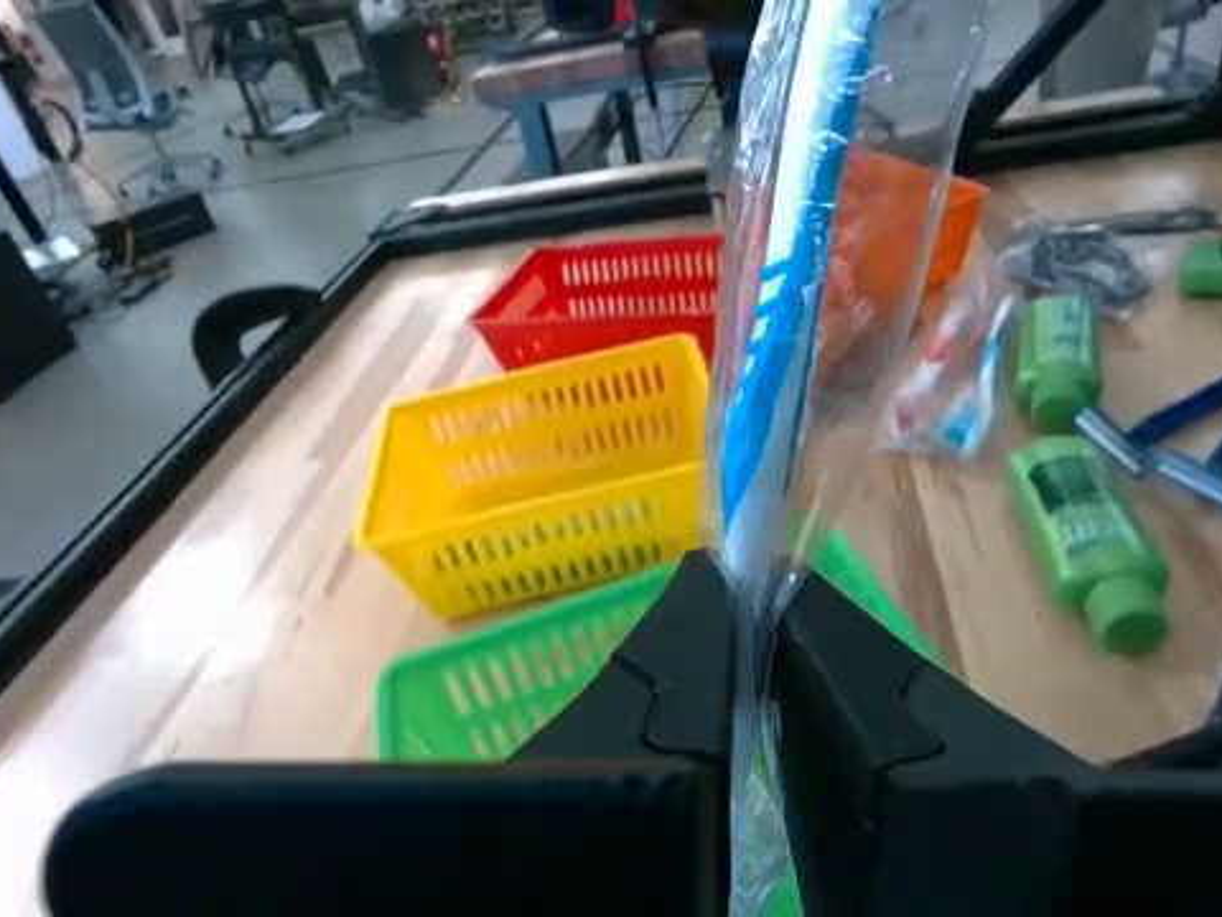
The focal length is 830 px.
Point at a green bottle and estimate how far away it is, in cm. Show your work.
Location: (1103, 564)
Edge pixels: (1043, 576), (1134, 518)
Size in pixels = sqrt((1134 - 1043)^2 + (576 - 518)^2) = 108 px
True size ≈ 4.0 cm
Distance = focal length * true size / size in pixels = 830 * 4.0 / 108 = 30.7 cm
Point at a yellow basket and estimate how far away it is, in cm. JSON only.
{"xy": [538, 472], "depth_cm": 43.3}
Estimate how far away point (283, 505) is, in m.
0.468
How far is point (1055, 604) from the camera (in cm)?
31.1
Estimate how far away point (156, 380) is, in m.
3.002
